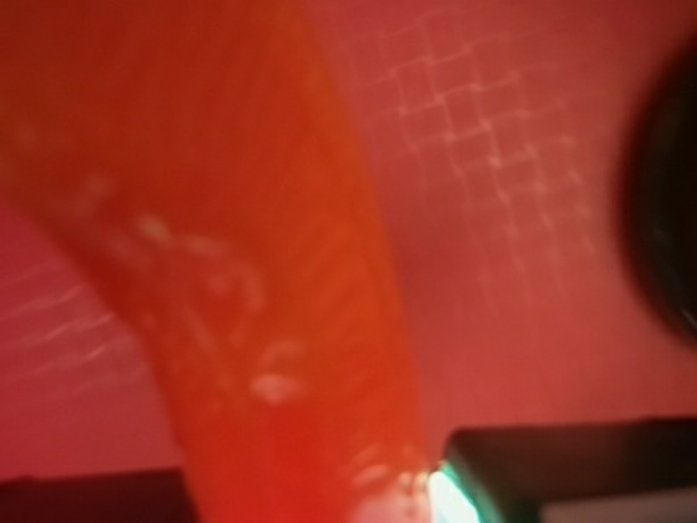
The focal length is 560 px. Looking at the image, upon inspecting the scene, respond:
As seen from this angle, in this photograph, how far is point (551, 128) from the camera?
128 millimetres

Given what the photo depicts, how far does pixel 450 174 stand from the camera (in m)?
0.131

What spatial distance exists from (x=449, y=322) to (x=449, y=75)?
57mm

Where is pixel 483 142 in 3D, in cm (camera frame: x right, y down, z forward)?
(3.0, -2.7, 12.9)

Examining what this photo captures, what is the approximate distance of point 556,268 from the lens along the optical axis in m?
0.134

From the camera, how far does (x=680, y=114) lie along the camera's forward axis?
0.120 m

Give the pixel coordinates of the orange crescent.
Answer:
[217, 266]

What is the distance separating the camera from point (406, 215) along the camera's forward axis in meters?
0.133

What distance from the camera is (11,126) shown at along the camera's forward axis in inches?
4.82

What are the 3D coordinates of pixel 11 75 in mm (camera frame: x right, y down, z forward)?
(-73, -41, 120)

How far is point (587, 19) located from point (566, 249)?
51 mm

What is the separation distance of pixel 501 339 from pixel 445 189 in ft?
0.129

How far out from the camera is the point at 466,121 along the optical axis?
128 mm

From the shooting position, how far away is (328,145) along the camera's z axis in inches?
4.88

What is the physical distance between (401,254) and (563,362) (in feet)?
0.161
